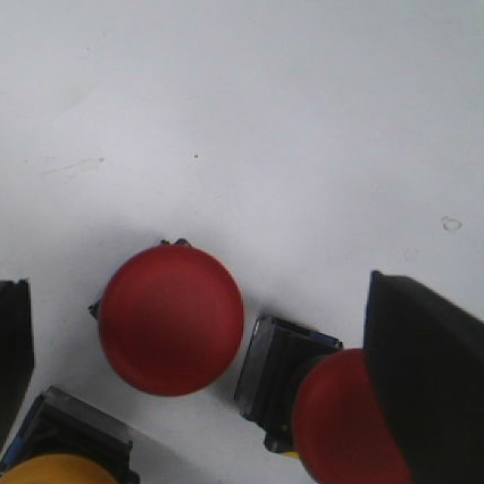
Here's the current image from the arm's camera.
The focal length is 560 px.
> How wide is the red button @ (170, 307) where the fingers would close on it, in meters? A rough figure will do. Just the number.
0.04
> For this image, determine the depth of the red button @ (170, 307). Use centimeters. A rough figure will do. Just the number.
15
